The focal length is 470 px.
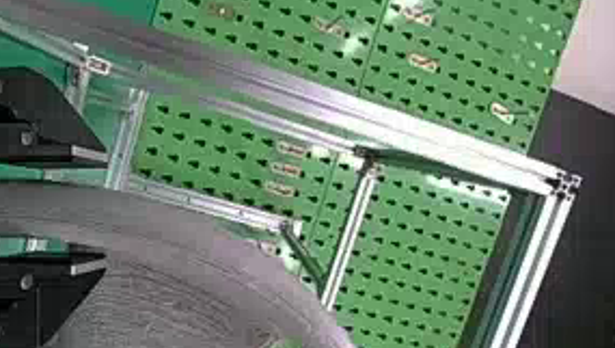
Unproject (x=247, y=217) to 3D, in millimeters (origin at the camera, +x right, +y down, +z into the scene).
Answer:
(-143, 103, 1093)

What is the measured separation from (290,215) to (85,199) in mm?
1006

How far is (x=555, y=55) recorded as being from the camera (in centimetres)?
125.9

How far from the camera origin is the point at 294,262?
3.825 feet

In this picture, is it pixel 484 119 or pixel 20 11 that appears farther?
pixel 484 119

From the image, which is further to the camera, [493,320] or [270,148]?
[270,148]

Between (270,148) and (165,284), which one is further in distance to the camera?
(270,148)

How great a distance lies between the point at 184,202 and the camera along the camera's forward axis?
1060 mm

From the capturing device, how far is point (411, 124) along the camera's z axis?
303 millimetres

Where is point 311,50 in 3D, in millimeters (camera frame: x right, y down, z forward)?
(9, -289, 1125)

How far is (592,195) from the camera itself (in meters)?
1.399

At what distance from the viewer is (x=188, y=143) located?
1084 millimetres

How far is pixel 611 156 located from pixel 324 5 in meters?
0.965

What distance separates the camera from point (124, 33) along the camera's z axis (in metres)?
0.259

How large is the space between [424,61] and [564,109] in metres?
0.482

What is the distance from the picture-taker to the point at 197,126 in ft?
3.559

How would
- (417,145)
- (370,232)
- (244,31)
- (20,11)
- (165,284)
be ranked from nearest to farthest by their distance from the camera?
(165,284)
(20,11)
(417,145)
(244,31)
(370,232)

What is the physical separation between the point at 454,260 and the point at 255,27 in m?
0.786

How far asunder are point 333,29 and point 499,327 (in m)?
0.923

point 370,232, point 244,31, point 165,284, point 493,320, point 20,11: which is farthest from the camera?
point 370,232

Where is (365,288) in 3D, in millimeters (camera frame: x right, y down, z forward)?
(152, 301, 1210)

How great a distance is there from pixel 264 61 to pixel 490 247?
30.66 inches

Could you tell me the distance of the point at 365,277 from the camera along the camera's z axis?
1208 millimetres
